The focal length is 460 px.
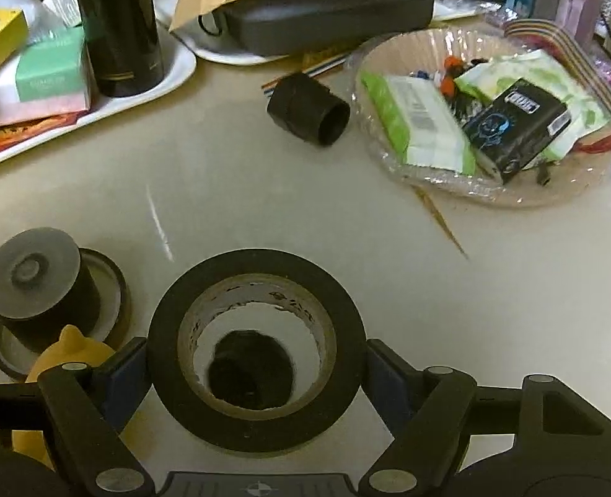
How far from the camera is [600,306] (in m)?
0.252

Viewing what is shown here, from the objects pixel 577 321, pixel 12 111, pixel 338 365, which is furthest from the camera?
pixel 12 111

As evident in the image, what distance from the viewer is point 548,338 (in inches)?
9.39

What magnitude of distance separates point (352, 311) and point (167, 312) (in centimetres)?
5.7

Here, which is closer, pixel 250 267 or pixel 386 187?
pixel 250 267

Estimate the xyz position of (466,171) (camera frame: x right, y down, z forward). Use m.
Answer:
(0.111, -0.051, 0.301)

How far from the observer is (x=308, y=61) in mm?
406

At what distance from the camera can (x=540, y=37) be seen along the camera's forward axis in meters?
0.380

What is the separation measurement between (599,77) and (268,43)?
32.1 centimetres

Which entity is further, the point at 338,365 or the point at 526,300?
the point at 526,300

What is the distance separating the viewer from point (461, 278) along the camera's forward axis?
265 mm

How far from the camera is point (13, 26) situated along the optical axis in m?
0.297

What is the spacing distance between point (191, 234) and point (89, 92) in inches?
6.88

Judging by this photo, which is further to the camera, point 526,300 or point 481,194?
point 481,194

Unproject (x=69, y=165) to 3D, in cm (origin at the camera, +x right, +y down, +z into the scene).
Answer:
(-18.0, -6.3, 31.8)

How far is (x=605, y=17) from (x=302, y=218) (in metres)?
0.465

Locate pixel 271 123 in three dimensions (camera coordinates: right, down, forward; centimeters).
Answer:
(-2.6, -9.8, 35.5)

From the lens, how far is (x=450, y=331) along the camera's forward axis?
24.1cm

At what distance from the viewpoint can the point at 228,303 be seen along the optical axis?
15.0 centimetres

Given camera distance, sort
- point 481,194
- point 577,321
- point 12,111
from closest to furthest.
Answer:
point 577,321
point 481,194
point 12,111

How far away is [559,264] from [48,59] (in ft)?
1.347

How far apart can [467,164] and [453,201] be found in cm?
2.7

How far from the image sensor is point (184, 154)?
328mm
